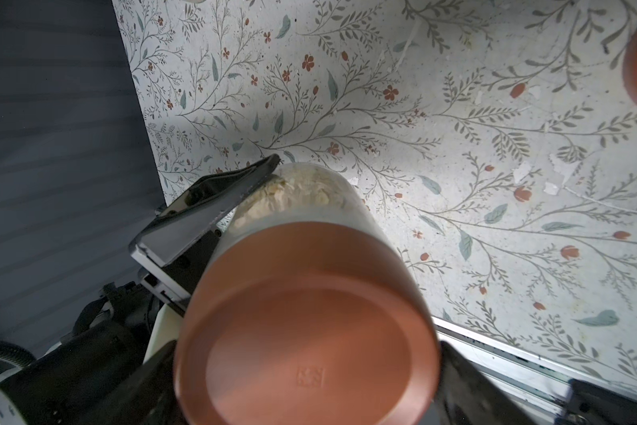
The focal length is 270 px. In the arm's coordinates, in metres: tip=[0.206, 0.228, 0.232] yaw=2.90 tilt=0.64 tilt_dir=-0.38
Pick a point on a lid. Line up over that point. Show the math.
Lid: pixel (308, 362)
Where the gripper would land: (312, 357)
Gap right in the image ~ 0.007 m
Gap up in the image ~ 0.014 m
Image right, in the arm's axes = (cos(yaw), sin(yaw)) = (cos(2.90), sin(2.90)) = (-0.971, 0.239)
Image up, in the arm's axes = (-sin(yaw), cos(yaw)) = (-0.239, -0.971)
Move = gap right * image right + gap up * image up = 0.007 * (-0.971, 0.239) + 0.014 * (-0.239, -0.971) = (-0.010, -0.012) m
Goal = tip + move = (0.206, 0.228) + (-0.010, -0.012) = (0.196, 0.216) m
Length of the move = sqrt((-0.010)**2 + (-0.012)**2) = 0.016 m
Lined up to begin with (within 0.02 m)? 0.016 < 0.02, so yes
